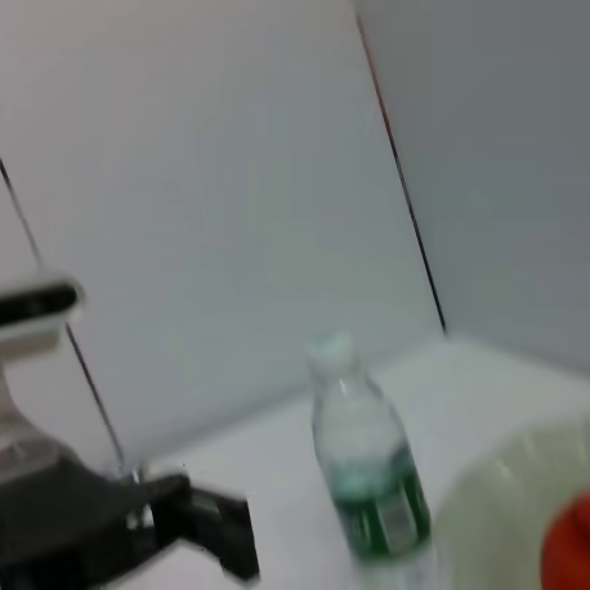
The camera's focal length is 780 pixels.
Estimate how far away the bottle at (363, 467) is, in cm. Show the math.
True size ~ 5.7 cm
Edge pixels: (326, 480), (410, 452)
Size in pixels = sqrt((410 - 326)**2 + (480 - 452)**2) = 89 px
Depth = focal length * true size / size in pixels = 780 * 5.7 / 89 = 50.0 cm
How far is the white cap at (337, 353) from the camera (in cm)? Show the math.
True size ~ 2.9 cm
Edge pixels: (310, 363), (355, 348)
Size in pixels = sqrt((355 - 310)**2 + (363 - 348)**2) = 47 px
Depth = focal length * true size / size in pixels = 780 * 2.9 / 47 = 48.1 cm
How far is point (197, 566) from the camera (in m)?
0.618
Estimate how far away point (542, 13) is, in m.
0.623
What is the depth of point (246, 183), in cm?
86.1
